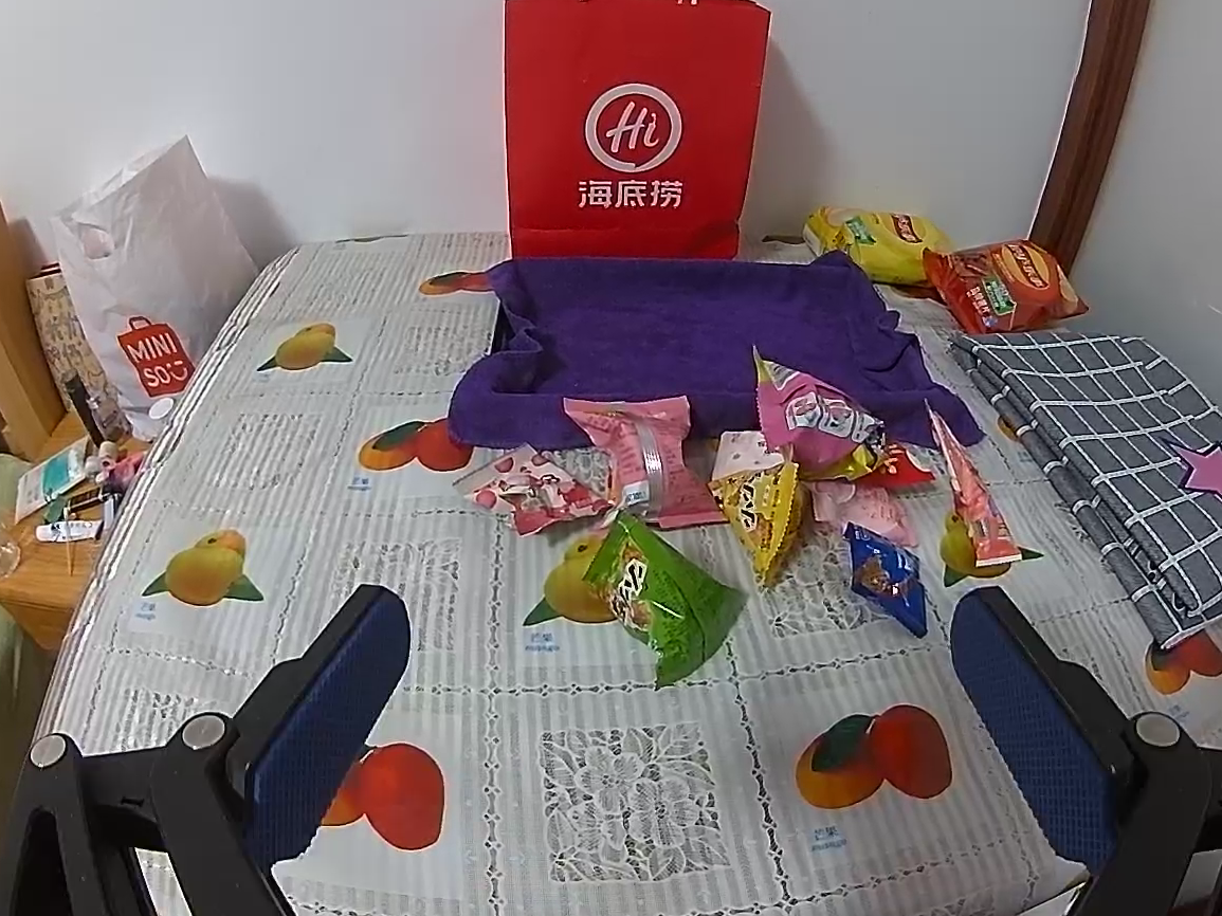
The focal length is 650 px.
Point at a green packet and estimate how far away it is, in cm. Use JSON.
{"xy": [667, 599], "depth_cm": 29.6}
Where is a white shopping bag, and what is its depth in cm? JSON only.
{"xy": [154, 264], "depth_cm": 47.6}
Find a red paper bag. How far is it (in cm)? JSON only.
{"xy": [631, 93], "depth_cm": 51.3}
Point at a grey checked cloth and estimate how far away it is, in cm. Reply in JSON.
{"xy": [1183, 509], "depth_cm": 38.3}
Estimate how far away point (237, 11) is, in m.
0.464
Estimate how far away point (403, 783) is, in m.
0.243
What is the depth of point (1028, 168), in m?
0.743
